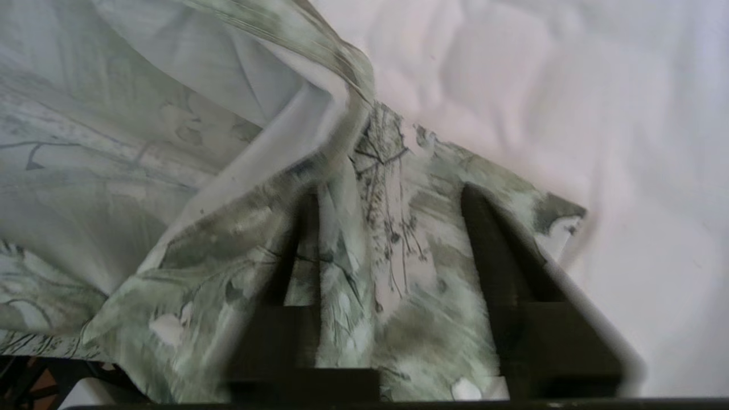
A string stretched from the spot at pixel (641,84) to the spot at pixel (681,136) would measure 3.1 centimeters.
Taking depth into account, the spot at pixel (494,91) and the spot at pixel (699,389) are 16.6 centimeters apart.
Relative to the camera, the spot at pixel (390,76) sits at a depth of 24.1 centimeters.
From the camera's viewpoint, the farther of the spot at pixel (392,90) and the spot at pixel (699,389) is the spot at pixel (392,90).
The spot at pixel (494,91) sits 20.2 centimeters from the camera.
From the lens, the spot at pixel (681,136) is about 17.2 centimeters away.
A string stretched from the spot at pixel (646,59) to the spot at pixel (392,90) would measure 13.6 centimeters.
